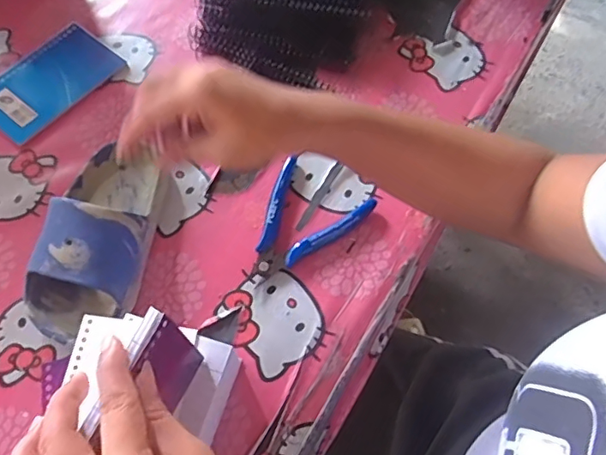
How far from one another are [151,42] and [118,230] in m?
0.247

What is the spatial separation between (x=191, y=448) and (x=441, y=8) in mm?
503

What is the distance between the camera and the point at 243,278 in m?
0.441

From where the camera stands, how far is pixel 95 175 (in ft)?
1.520

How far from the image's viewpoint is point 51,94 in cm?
52.3

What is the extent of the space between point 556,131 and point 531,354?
0.604 m

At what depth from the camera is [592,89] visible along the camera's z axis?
1.621m

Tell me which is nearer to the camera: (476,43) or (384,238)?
(384,238)

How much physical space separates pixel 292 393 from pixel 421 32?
0.385 m

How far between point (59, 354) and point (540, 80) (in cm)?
161.9

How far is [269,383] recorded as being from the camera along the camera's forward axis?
0.403 m

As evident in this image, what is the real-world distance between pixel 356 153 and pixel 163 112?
0.424ft

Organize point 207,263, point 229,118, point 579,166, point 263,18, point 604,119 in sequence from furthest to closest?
point 604,119 → point 263,18 → point 207,263 → point 579,166 → point 229,118

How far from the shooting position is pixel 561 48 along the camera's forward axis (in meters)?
1.689

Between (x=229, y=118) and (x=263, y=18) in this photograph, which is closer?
(x=229, y=118)

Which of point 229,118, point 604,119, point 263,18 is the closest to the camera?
point 229,118

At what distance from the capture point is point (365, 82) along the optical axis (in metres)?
0.530

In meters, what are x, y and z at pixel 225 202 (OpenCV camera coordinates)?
(-0.068, -0.022, 0.470)

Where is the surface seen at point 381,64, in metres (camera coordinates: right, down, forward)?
(0.077, -0.160, 0.535)

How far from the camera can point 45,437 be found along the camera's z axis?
0.822ft

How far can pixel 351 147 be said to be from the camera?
363 mm

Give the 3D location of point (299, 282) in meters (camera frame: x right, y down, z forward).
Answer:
(-0.003, 0.045, 0.437)

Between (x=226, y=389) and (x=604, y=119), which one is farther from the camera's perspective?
(x=604, y=119)
